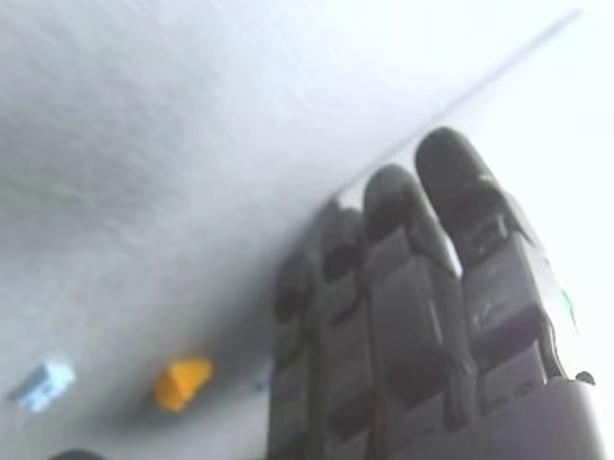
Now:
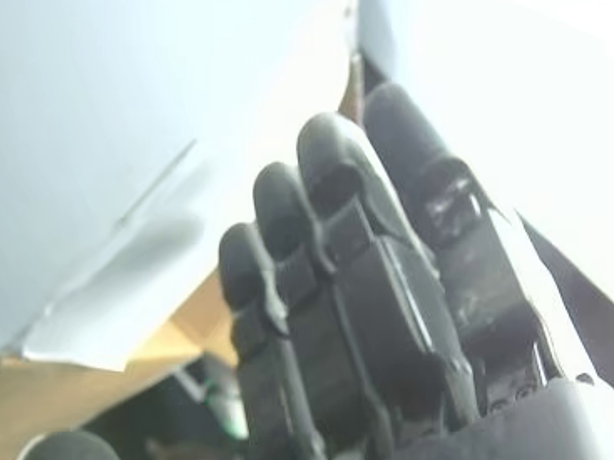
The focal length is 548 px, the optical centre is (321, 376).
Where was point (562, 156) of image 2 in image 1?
out of view
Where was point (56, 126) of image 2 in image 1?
[596, 354]
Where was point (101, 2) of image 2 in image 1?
out of view
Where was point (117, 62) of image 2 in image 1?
out of view
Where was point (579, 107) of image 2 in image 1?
out of view
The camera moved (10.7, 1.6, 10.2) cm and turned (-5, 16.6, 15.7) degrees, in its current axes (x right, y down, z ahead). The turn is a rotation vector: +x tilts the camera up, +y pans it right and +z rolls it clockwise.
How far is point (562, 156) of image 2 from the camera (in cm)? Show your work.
Match in image 1: out of view, so can't triangulate
Depth by eye ≈ 40.6 cm
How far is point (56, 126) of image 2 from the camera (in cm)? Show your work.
Match in image 1: (596, 354)
Lens distortion: small
Without the rotation = (596, 354) rotated by (5, -16.6, -15.7) degrees = (401, 263)
Shift in x = 401 − 56 = 345 px
Pixels from centre = 401 − 321 = 80 px
Depth = (focal length × move right − pixels from centre × move ahead) / shift = (548 × 10.7 − 80 × 10.2) / 345 = (5863.6 − 816) / 345 = 5047.6 / 345 = 14.6 cm
